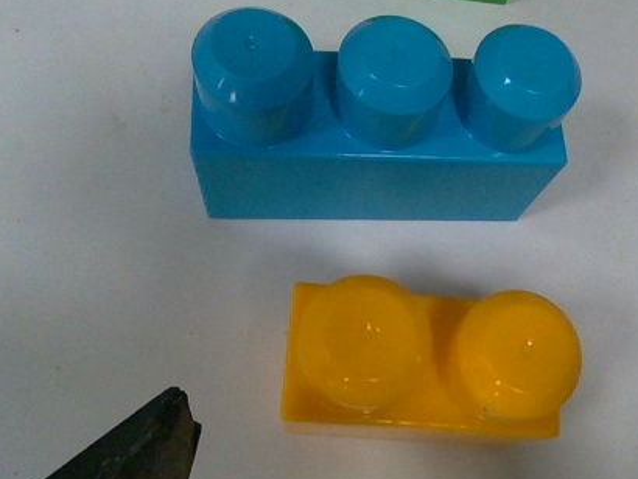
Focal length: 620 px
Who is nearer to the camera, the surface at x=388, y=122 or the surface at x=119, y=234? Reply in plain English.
Of the surface at x=119, y=234 and the surface at x=388, y=122, the one nearer the lens is the surface at x=388, y=122.
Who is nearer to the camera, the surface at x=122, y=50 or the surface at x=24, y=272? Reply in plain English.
Of the surface at x=24, y=272 and the surface at x=122, y=50, the one nearer the lens is the surface at x=24, y=272.
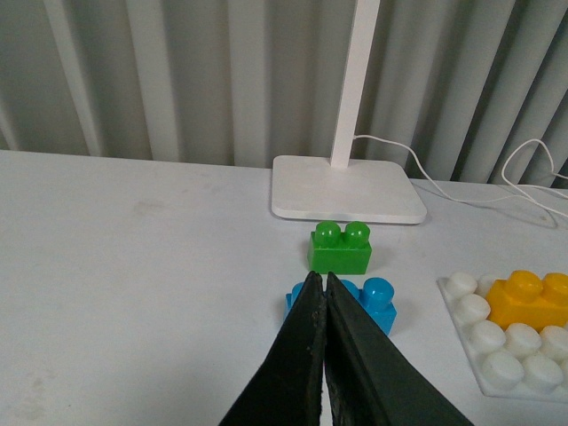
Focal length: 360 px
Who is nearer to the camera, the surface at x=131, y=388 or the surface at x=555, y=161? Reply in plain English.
Of the surface at x=555, y=161 and the surface at x=131, y=388, the one nearer the lens is the surface at x=131, y=388.
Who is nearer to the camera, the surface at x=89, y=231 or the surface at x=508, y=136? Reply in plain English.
Of the surface at x=508, y=136 and the surface at x=89, y=231, the one nearer the lens is the surface at x=89, y=231.
